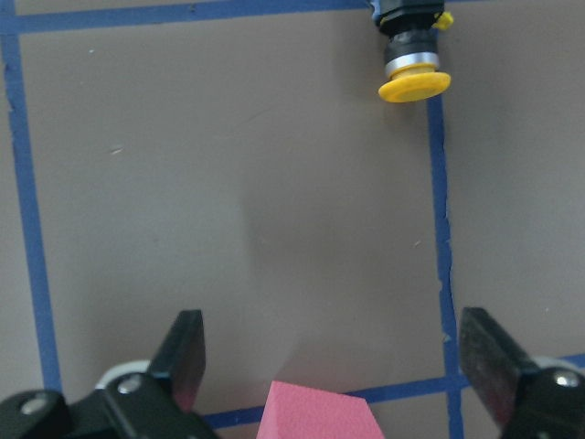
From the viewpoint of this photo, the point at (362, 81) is 25.4 centimeters away.
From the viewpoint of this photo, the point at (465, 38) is 25.9 centimeters away.
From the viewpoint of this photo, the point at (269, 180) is 25.2 centimeters away.
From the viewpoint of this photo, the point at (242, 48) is 24.6 centimeters away.
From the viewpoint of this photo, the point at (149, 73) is 24.1 centimeters away.
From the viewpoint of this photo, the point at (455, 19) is 25.8 centimeters away.
